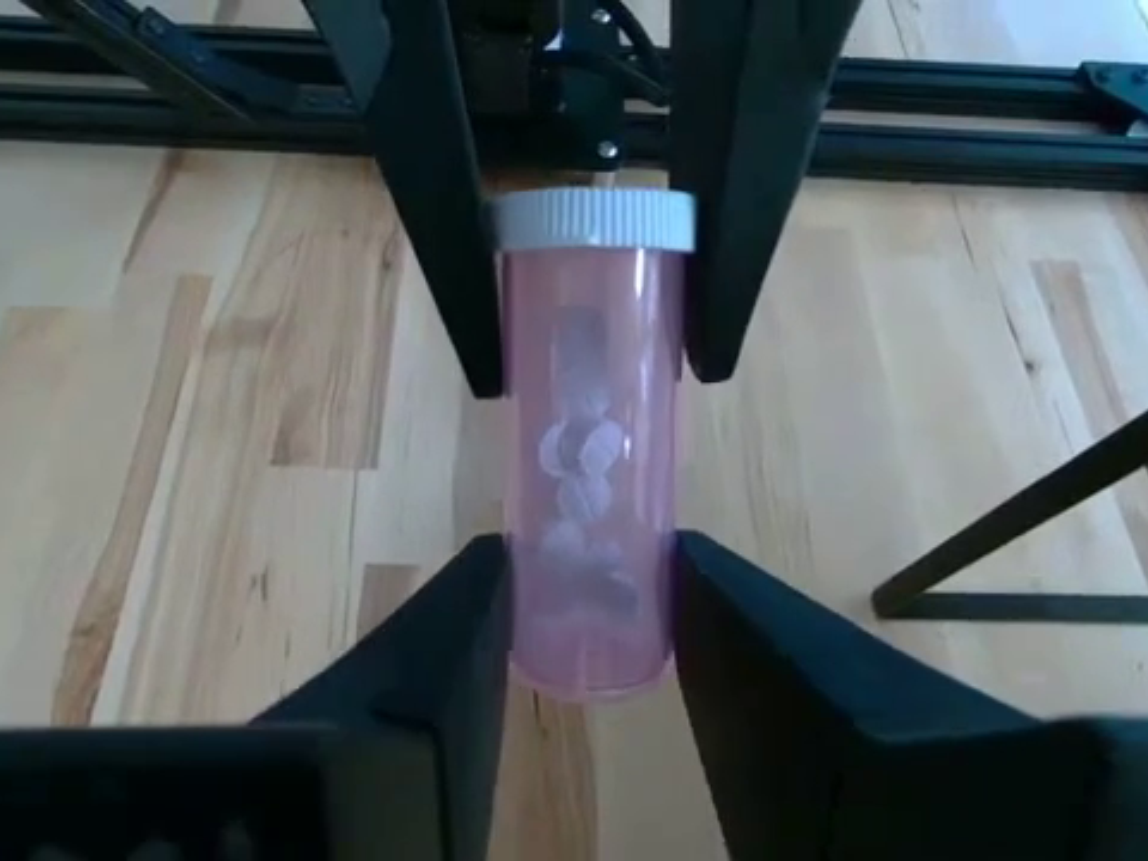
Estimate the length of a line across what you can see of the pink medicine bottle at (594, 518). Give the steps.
Actual span ≈ 6.6 cm
Opposite edges: (594, 190), (594, 697)
Span in the image = 697 - 190 = 507 px
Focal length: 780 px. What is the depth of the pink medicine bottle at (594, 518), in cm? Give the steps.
Distance from the camera = focal length · actual span / span in the image = 780 · 6.6 / 507 = 10.2 cm
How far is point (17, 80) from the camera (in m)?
0.402
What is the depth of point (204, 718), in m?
0.267
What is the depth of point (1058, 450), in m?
0.331
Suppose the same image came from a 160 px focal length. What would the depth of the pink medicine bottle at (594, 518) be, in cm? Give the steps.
Distance from the camera = focal length · actual span / span in the image = 160 · 6.6 / 507 = 2.1 cm
